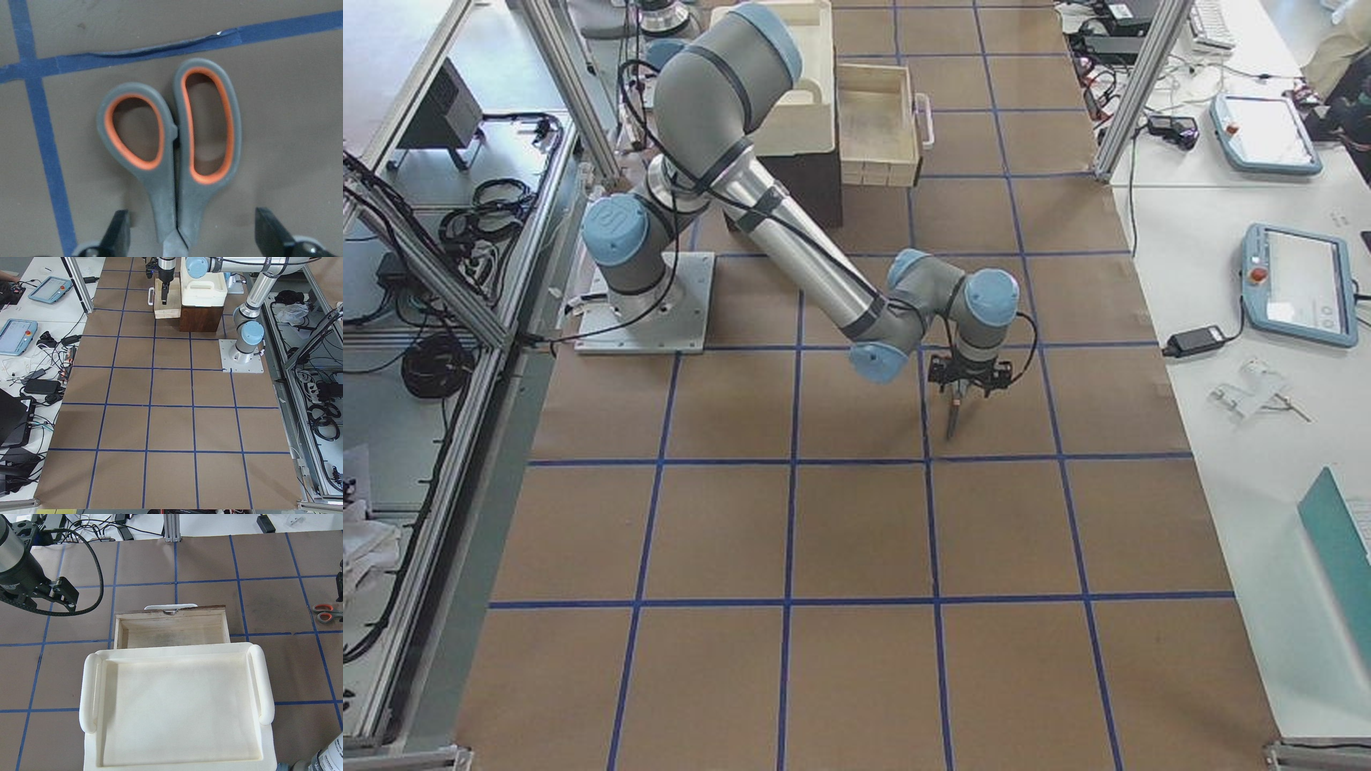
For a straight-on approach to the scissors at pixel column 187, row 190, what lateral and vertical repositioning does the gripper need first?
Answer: left by 0.1 inches, then up by 1.0 inches
